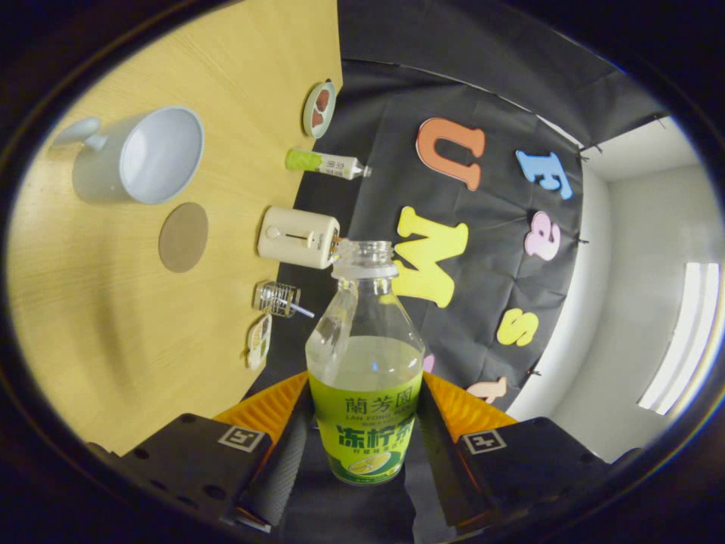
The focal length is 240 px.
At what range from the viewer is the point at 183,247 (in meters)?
0.275

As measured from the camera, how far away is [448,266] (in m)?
0.799

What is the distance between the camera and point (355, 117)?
2.137 ft

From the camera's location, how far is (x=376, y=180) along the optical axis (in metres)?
0.711

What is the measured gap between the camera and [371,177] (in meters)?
0.706

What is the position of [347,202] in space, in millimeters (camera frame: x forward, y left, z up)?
(716, 46, 245)

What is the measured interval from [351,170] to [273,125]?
20.9 cm

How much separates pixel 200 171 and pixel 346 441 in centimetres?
37.8

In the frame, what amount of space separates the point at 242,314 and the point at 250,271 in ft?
0.407

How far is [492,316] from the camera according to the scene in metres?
0.852

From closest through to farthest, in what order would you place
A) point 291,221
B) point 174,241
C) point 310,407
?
point 310,407
point 174,241
point 291,221

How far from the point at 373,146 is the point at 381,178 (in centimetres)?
13.4

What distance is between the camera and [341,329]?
0.104 m

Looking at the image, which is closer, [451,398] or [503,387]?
[451,398]

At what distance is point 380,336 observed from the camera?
102mm

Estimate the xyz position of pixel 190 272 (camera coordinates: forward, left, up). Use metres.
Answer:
(0.306, 0.265, 0.001)

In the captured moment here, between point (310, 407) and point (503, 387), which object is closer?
point (310, 407)

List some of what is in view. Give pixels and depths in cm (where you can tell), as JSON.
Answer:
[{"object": "uncapped clear bottle", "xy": [366, 363]}, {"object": "wooden table", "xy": [106, 341]}, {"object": "white cup", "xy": [140, 155]}, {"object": "green-and-white tube", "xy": [325, 163], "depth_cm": 46.6}, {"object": "round brown coaster", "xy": [183, 236], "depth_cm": 26.7}, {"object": "small clear glass jar", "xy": [279, 298]}]
